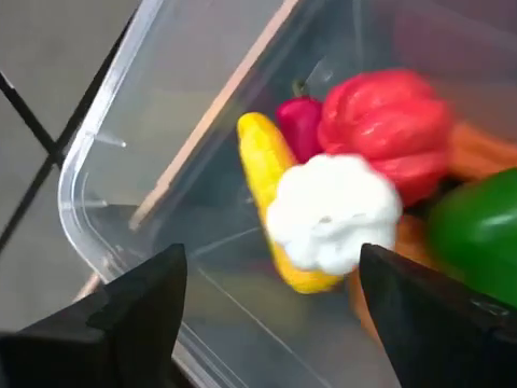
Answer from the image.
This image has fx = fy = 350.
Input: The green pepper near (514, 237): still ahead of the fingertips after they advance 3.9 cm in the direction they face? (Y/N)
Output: N.
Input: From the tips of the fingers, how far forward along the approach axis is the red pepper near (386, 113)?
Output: 0.100 m from the fingertips.
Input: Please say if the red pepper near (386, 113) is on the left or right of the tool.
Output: It's right for the red pepper near (386, 113).
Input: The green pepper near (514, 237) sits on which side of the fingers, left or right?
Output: Right for the green pepper near (514, 237).
